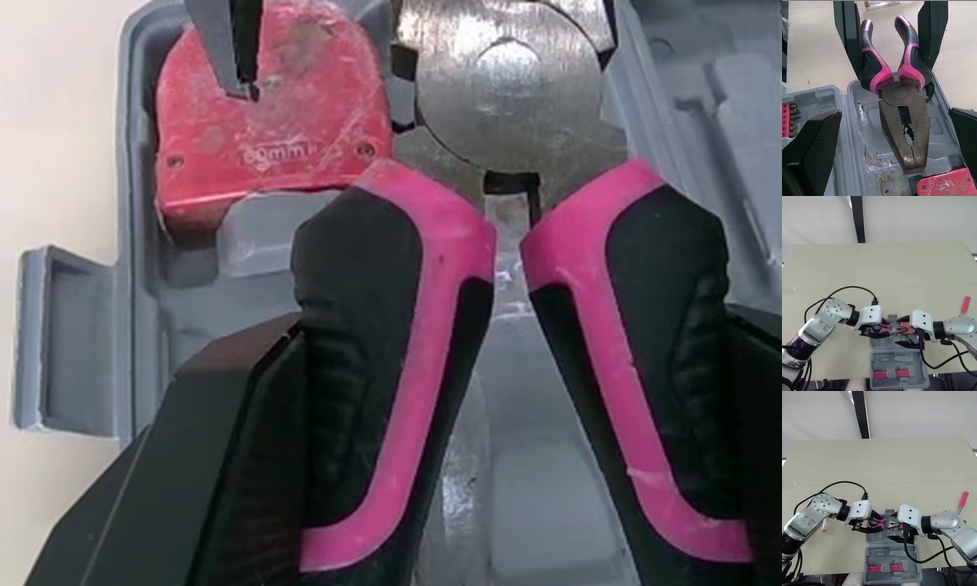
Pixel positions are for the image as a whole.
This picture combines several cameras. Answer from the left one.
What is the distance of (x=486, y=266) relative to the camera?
9.4 cm

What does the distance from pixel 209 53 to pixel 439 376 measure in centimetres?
5.1

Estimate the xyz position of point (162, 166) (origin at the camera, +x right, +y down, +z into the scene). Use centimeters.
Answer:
(-5.7, -3.2, 22.1)

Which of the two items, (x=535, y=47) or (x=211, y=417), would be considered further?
(x=535, y=47)

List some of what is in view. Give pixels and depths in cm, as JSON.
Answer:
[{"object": "pliers", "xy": [506, 67], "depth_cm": 10.2}]

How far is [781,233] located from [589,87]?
0.411 ft

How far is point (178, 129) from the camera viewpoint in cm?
22.4

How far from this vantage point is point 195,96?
226 millimetres

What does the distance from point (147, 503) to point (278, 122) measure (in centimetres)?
16.8

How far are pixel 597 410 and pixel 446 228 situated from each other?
0.081 feet

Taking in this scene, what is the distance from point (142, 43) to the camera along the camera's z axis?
24.5 cm

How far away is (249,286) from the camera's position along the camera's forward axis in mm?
215

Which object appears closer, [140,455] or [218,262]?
[140,455]

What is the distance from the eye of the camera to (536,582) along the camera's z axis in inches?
7.28

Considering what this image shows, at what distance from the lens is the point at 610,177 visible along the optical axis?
0.094 m

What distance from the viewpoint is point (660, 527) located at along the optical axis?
0.081 m

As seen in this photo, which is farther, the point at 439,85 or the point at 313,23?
the point at 313,23

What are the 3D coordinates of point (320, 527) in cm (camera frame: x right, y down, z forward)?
(-0.7, 2.2, 8.5)
